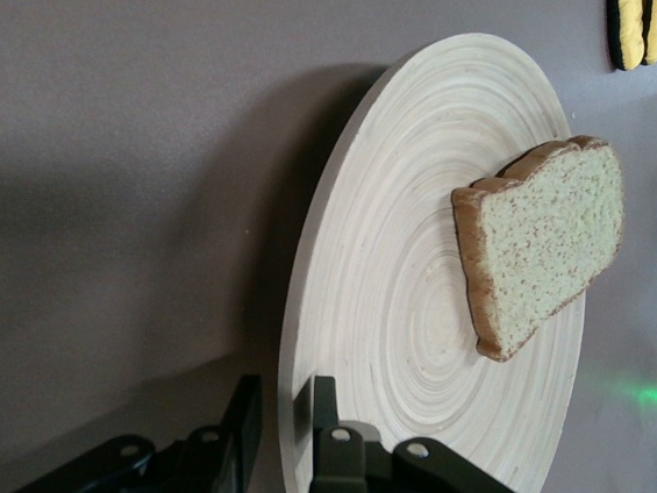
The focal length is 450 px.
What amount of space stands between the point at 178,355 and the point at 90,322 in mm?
34

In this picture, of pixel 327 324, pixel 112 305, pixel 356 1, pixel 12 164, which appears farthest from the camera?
pixel 356 1

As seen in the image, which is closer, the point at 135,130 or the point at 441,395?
the point at 135,130

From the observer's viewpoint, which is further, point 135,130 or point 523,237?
point 523,237

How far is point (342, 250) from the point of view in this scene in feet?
0.569

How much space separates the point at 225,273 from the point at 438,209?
13.0 centimetres

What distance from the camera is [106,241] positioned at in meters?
0.144

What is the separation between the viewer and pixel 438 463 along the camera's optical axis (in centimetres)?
10.5

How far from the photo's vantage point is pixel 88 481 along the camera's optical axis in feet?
0.315

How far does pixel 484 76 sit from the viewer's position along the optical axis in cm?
23.3

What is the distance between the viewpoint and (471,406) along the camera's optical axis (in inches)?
11.62

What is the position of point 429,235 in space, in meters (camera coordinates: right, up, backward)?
(0.055, 0.006, -0.249)

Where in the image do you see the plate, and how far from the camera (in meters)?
(405, 257), 0.233 meters

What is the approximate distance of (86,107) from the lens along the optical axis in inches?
5.42

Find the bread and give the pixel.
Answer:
(544,245)

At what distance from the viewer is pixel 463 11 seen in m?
0.296

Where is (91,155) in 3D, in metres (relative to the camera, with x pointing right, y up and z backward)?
(-0.075, 0.029, -0.139)

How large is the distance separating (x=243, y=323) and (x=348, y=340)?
0.045m

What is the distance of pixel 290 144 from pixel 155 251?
7.6 centimetres
